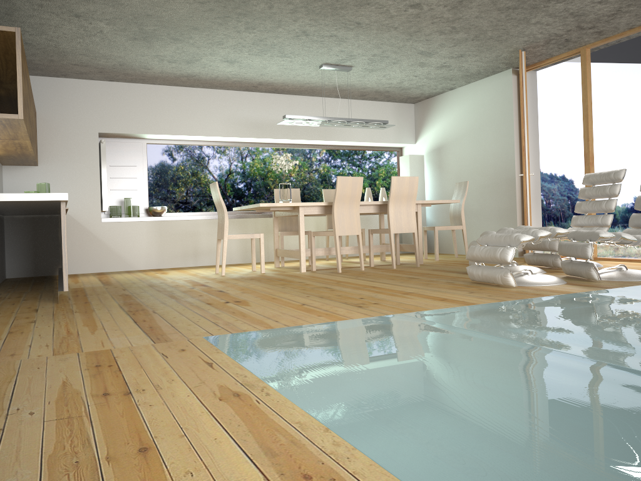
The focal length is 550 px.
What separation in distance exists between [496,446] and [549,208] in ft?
70.8

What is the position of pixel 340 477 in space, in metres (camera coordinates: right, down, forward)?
(0.04, 0.52, 1.13)

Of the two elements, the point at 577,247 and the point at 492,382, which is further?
the point at 577,247

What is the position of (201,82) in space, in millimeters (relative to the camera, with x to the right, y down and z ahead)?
(-1579, -1873, 7348)

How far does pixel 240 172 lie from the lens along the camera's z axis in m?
8.32

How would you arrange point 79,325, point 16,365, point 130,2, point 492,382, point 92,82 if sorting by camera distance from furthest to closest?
point 92,82 → point 130,2 → point 79,325 → point 16,365 → point 492,382

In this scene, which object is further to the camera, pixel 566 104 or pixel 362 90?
pixel 566 104

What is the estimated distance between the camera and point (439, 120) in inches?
338

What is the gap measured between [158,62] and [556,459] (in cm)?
621

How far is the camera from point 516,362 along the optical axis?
1977 mm

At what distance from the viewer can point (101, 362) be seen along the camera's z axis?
220 cm

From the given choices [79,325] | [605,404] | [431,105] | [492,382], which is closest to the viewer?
[605,404]

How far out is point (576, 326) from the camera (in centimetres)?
258

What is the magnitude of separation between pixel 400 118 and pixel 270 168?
232cm

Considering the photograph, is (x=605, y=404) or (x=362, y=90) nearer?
(x=605, y=404)

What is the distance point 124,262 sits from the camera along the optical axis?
283 inches

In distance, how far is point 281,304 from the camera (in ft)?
11.9

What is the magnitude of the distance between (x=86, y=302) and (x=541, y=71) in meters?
20.8

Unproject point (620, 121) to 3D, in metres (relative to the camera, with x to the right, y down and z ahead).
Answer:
(3.23, -1.11, 5.99)

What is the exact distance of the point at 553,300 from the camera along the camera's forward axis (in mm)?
3411

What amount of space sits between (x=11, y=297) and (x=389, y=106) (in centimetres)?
621

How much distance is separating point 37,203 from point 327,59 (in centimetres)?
365

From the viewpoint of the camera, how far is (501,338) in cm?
238
